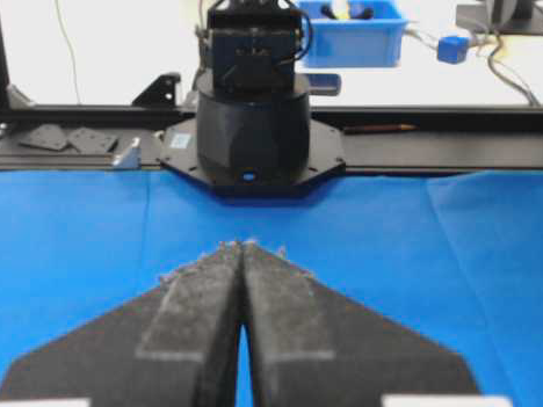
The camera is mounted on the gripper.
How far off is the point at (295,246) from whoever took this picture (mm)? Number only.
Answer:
703
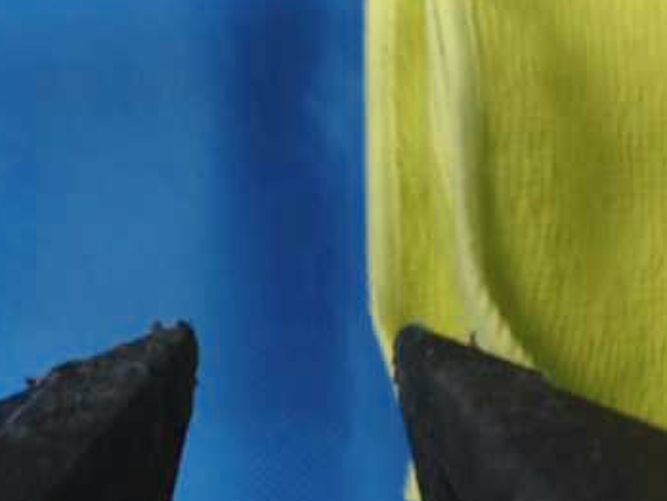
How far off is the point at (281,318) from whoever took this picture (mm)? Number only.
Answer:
221
